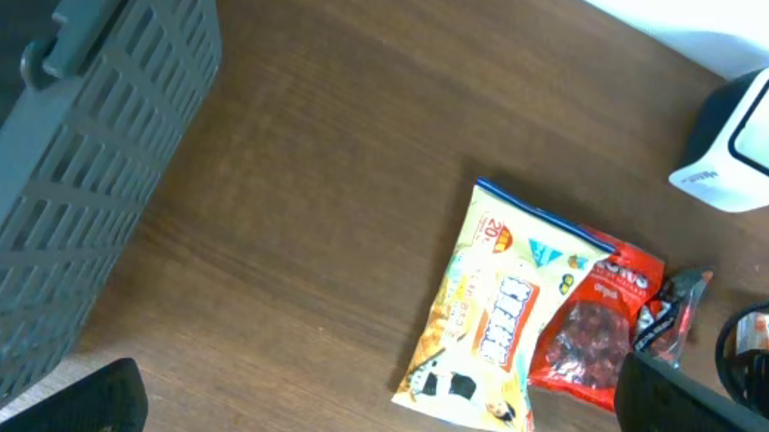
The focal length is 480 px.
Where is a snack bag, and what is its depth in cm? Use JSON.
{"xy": [525, 255], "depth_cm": 43.3}
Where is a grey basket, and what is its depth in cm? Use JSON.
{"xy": [22, 247], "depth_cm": 23.6}
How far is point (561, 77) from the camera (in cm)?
50.4
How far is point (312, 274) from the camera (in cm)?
45.2
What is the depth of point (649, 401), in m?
0.08
